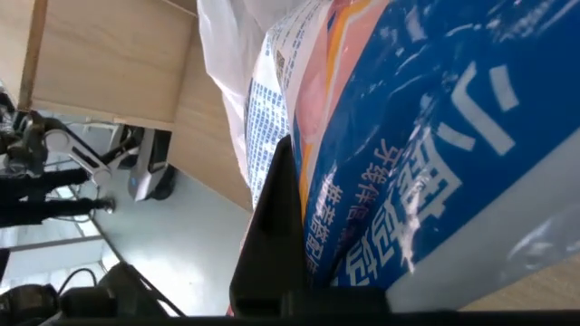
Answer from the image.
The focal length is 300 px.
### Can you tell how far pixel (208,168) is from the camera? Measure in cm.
The depth is 57.1cm.

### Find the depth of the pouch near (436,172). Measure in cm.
4.9cm, roughly.

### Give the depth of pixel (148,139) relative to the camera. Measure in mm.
Estimated at 1818mm.

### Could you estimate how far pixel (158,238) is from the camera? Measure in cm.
Depth: 210.2cm.

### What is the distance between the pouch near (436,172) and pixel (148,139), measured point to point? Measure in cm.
Straight line: 198.8cm.

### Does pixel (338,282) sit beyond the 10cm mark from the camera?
no

